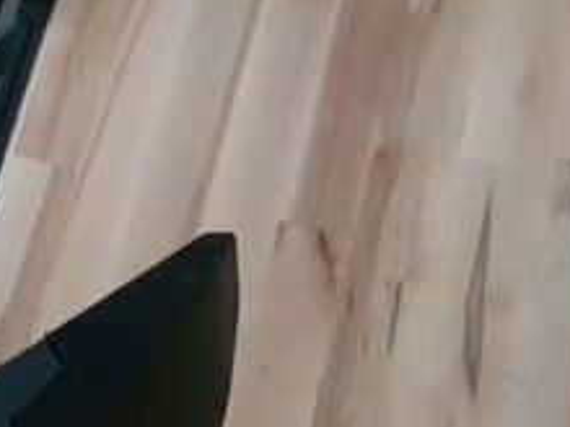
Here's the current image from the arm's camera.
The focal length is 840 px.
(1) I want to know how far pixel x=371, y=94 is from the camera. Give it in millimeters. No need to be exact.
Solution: It's about 446 mm away.
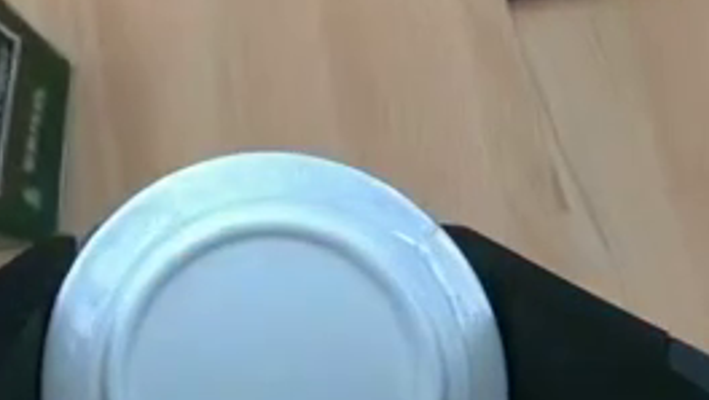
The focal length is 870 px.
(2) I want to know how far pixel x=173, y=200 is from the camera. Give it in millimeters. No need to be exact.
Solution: It's about 87 mm away.
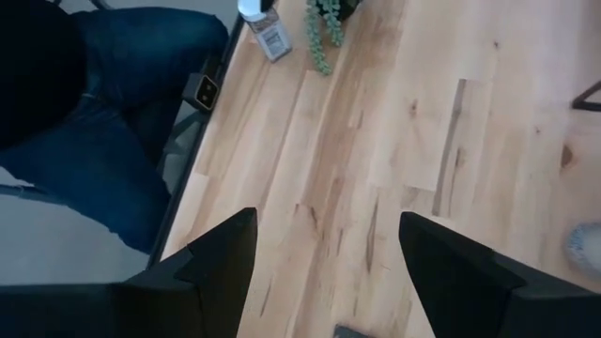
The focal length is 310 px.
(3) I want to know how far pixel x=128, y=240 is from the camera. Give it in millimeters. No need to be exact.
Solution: It's about 753 mm away.
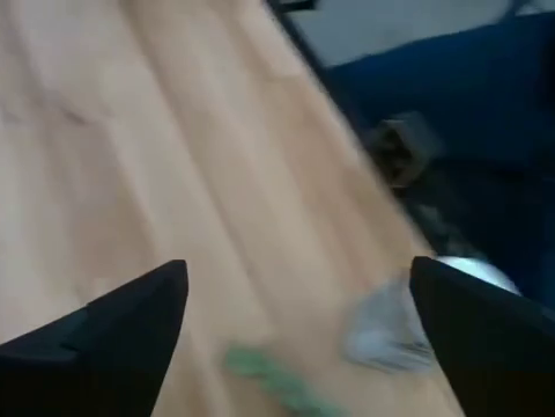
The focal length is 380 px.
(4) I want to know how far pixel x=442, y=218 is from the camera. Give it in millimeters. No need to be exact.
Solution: It's about 295 mm away.
